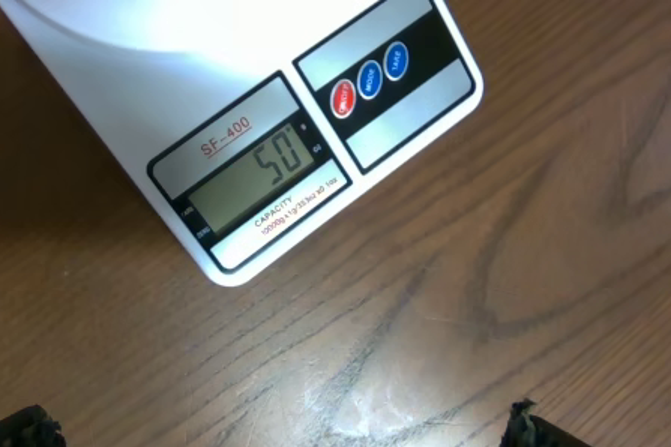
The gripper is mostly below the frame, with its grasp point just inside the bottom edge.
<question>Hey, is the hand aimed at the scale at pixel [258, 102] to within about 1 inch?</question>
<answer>no</answer>
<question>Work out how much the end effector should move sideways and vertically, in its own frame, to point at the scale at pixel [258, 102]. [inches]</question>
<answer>left 0.4 inches / up 1.8 inches</answer>
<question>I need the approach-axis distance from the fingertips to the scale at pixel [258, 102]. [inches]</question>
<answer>approximately 5.3 inches</answer>
